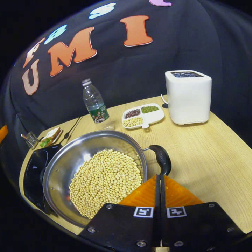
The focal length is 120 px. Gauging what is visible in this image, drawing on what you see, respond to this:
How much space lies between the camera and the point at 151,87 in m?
0.594

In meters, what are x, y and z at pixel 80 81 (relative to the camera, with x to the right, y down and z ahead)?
(-0.294, -0.292, 0.584)

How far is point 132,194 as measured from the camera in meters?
0.093

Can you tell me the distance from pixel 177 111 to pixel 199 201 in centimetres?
26.9

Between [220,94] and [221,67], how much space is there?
0.764 ft

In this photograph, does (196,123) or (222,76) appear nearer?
(196,123)

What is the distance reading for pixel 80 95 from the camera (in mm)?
639

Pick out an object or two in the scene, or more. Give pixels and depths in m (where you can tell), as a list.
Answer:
- wooden table (214, 154): 0.188 m
- white toaster (188, 96): 0.243 m
- water bottle (94, 103)

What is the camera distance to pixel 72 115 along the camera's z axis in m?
0.715

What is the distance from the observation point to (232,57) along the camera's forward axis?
30.6 centimetres

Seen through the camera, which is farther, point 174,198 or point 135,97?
point 135,97

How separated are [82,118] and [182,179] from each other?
1.897 ft

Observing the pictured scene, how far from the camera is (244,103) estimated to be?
14.86 inches

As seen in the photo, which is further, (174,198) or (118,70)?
(118,70)

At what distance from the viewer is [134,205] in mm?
74

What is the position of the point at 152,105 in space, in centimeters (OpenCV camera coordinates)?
(10.5, -9.5, 44.9)

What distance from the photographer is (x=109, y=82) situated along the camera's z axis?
1.951 ft

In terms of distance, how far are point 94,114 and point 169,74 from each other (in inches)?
10.95
